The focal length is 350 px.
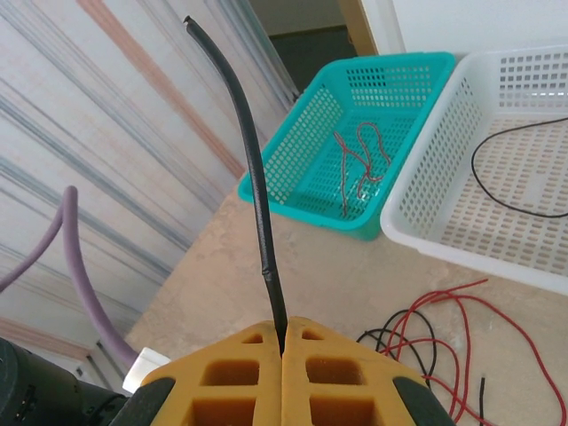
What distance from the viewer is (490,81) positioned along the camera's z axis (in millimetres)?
535

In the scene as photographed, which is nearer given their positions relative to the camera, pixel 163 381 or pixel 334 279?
pixel 163 381

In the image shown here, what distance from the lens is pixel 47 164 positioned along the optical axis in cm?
59.5

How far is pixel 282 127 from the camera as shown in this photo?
65.5cm

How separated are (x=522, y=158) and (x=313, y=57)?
233.8 centimetres

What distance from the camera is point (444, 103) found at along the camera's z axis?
49.9cm

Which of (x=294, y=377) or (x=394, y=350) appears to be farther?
(x=394, y=350)

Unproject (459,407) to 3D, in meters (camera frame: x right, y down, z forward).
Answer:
(0.192, 0.214, 0.376)

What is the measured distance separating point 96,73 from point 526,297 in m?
0.736

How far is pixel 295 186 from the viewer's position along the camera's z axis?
0.683m

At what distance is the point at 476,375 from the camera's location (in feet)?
1.264

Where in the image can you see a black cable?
[253, 169]

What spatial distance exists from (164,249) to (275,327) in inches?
29.73

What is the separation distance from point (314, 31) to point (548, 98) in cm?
263.9

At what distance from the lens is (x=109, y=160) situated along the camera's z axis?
66.5cm

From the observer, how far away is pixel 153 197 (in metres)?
0.744

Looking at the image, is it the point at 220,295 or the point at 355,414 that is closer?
the point at 355,414

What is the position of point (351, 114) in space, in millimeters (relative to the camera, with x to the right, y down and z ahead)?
(148, -204, 737)

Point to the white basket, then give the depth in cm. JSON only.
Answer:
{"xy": [426, 222], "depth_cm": 48.4}
